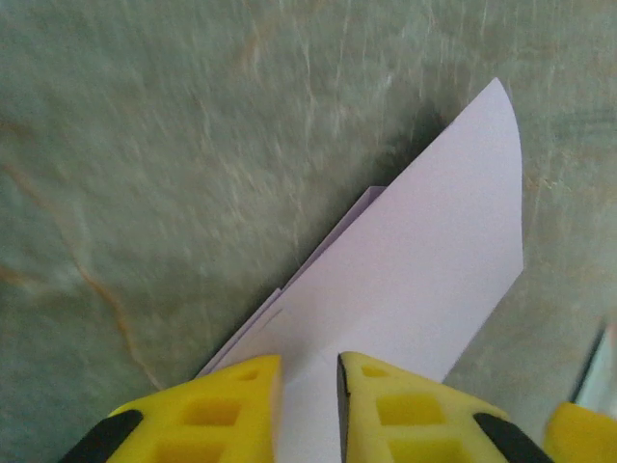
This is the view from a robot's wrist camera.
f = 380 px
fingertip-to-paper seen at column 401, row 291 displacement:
3.0 centimeters right, 0.1 centimeters up, 3.3 centimeters forward
